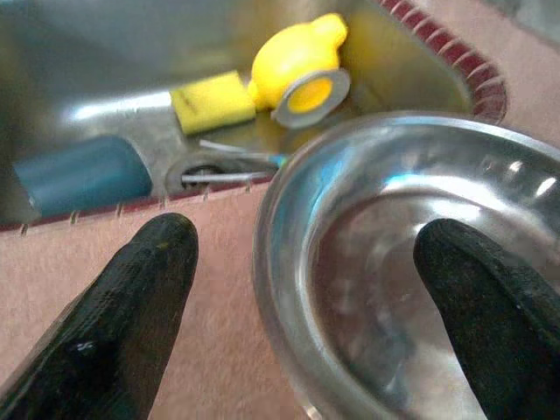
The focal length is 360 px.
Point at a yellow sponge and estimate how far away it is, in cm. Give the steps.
Location: (213, 102)
Edges: (176, 113), (248, 93)
Apparent size = sqrt((248 - 176)**2 + (113 - 93)**2) = 75 px
True size ~ 8.6 cm
Depth = focal length * true size / apparent size = 360 * 8.6 / 75 = 41.3 cm
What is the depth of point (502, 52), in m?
0.252
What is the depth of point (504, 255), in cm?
7.5
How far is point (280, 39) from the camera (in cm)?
36.6
